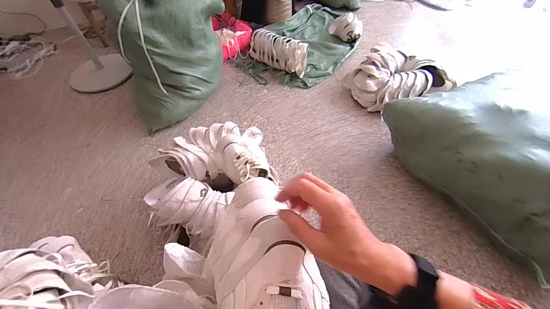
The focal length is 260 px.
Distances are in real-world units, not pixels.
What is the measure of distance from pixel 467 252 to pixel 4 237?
162.8 centimetres

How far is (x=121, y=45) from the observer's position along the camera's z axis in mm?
1010

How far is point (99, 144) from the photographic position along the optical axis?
1.210m

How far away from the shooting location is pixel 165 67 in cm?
110.8

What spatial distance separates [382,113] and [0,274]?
120.2 centimetres

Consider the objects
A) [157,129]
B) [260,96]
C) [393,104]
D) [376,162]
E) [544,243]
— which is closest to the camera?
[544,243]

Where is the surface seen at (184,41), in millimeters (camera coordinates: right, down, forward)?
(-384, -480, 1091)

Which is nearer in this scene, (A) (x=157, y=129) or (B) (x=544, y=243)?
(B) (x=544, y=243)

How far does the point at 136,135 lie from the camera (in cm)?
124.8

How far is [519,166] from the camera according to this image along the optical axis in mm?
741

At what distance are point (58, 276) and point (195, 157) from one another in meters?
0.439

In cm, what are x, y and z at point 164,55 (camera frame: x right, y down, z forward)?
(-46.2, -41.2, 107.5)

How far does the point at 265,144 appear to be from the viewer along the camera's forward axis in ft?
3.924

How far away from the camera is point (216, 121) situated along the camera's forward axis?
1308mm

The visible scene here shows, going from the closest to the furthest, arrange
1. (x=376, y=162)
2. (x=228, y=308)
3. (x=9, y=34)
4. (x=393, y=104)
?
(x=228, y=308) < (x=393, y=104) < (x=376, y=162) < (x=9, y=34)

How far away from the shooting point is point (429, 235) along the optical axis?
2.975 ft

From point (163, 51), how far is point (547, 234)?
1.425m

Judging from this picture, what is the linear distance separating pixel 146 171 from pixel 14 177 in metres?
0.543

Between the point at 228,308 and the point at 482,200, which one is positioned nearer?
the point at 228,308

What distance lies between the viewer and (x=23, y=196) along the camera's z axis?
1.039 meters

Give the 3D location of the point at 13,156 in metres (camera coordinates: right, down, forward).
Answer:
(-1.173, 0.007, 1.154)

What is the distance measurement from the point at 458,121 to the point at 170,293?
934 mm

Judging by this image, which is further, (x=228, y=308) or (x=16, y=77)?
(x=16, y=77)
